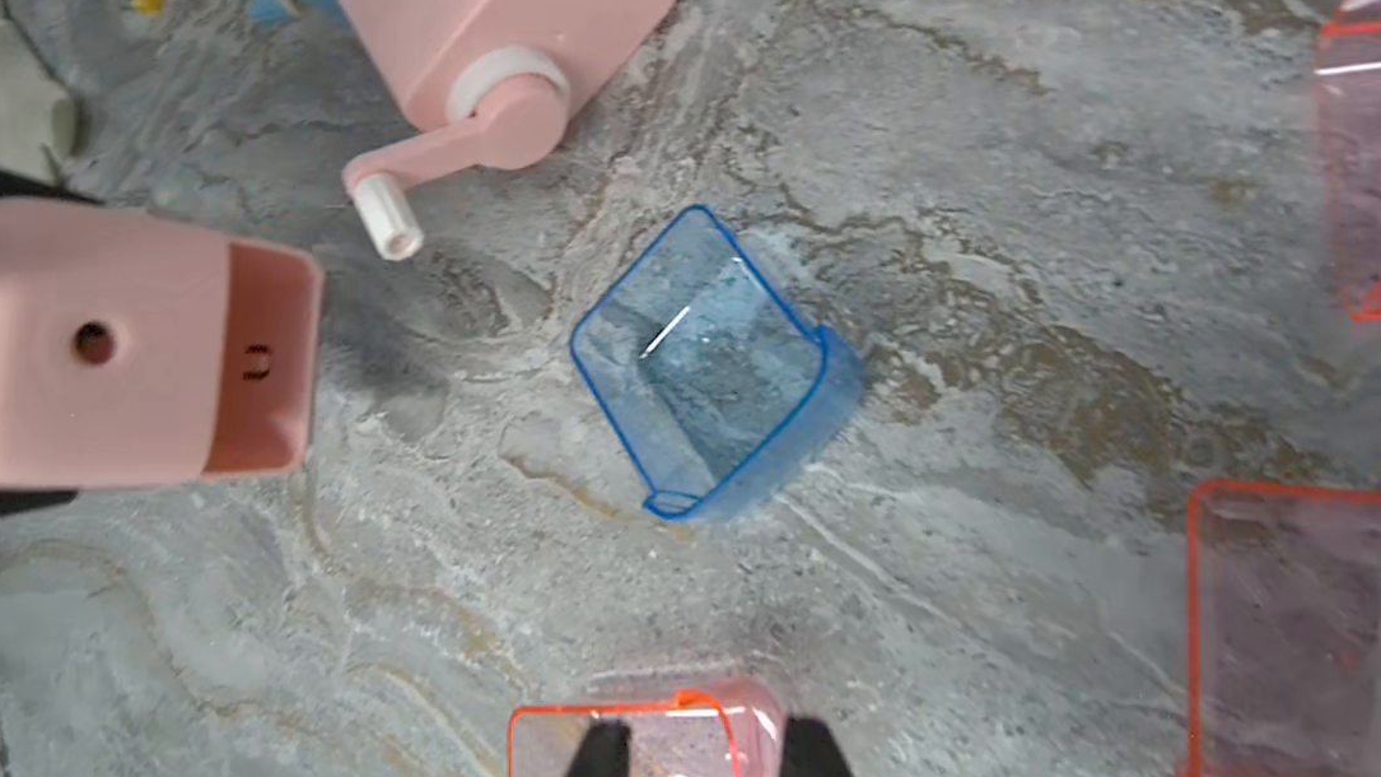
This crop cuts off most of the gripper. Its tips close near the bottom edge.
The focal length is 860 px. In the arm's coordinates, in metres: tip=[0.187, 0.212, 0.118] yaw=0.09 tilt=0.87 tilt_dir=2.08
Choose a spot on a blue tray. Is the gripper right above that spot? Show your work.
Blue tray: pixel (712, 368)
Spot straight below the gripper: (933, 679)
Error right in the image ≈ -0.053 m
Error up in the image ≈ 0.069 m
Image right, in the arm's axes = (cos(yaw), sin(yaw)) = (cos(0.09), sin(0.09)) = (0.996, 0.090)
Image up, in the arm's axes = (-sin(yaw), cos(yaw)) = (-0.090, 0.996)
Move = error right · image right + error up · image up = -0.053 · (0.996, 0.090) + 0.069 · (-0.090, 0.996) = (-0.059, 0.064) m
New position = tip + move = (0.187, 0.212) + (-0.059, 0.064) = (0.128, 0.276) m
Length of the move = √((-0.059)² + 0.064²) = 0.087 m
Lined up (within 0.02 m)? 0.087 ≥ 0.02, so no
